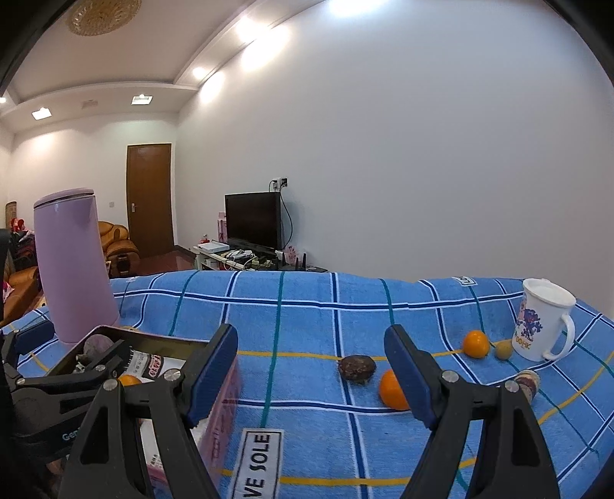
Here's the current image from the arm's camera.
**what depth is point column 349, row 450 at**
0.141 m

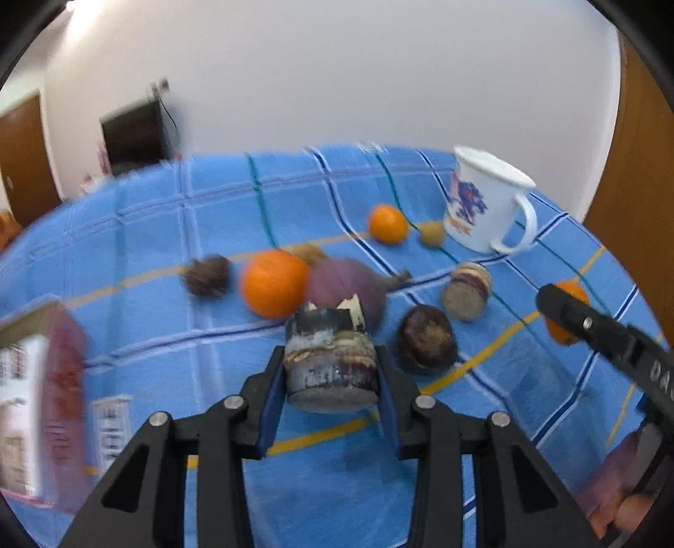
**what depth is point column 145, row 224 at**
0.214 m

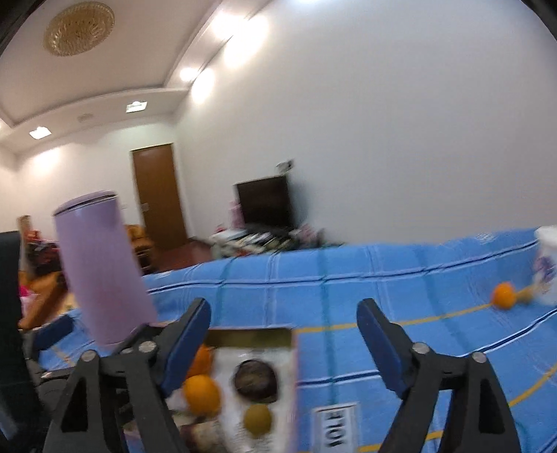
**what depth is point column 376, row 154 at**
1.236 m

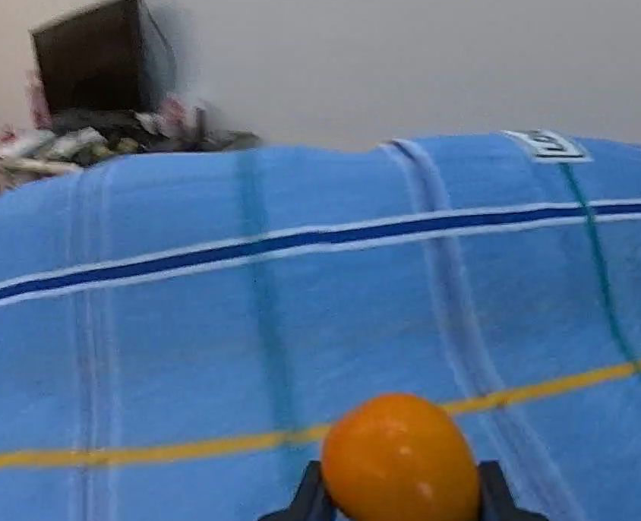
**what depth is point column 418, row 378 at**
0.178 m

